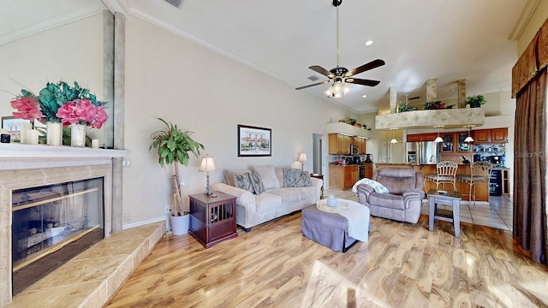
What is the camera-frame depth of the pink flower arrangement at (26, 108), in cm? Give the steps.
Opposite edges: (11, 107), (40, 107)
Physical size parallel to the image plane ≈ 25.5 cm
Apparent size = 40 - 11 = 29 px
Focal length ≈ 200 px
Depth = focal length × physical size / apparent size = 200 × 25.5 / 29 = 175.9 cm
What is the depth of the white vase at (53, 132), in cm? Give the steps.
Opposite edges: (54, 122), (54, 146)
Physical size parallel to the image plane ≈ 22.8 cm
Apparent size = 146 - 122 = 24 px
Depth = focal length × physical size / apparent size = 200 × 22.8 / 24 = 190.0 cm
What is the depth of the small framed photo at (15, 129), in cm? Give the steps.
Opposite edges: (1, 127), (31, 127)
Physical size parallel to the image plane ≈ 26.8 cm
Apparent size = 31 - 1 = 30 px
Depth = focal length × physical size / apparent size = 200 × 26.8 / 30 = 178.7 cm
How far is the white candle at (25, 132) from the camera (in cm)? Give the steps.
Opposite edges: (26, 122), (25, 143)
Physical size parallel to the image plane ≈ 18.3 cm
Apparent size = √((26 - 25)² + (143 - 122)²) = 21 px
Depth = focal length × physical size / apparent size = 200 × 18.3 / 21 = 174.3 cm
